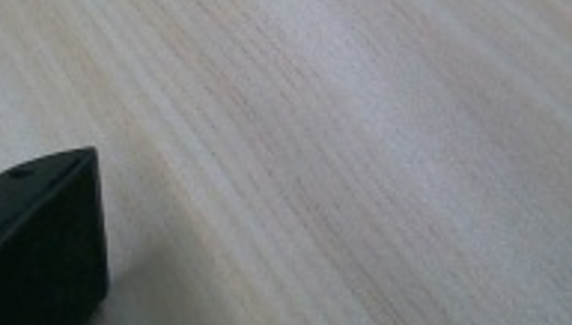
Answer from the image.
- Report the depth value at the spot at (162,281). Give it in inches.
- 4.0 inches
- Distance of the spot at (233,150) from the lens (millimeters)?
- 110 millimeters
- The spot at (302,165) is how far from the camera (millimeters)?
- 108 millimeters
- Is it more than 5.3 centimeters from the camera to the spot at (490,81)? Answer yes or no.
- Yes
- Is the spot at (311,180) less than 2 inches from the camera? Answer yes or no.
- No
